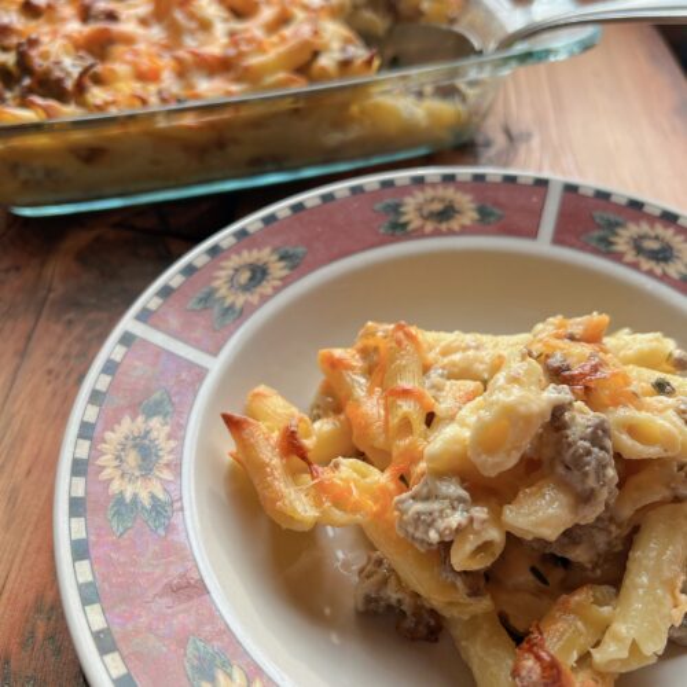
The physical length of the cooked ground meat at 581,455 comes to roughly 1in.
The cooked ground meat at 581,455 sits 13in from the camera.
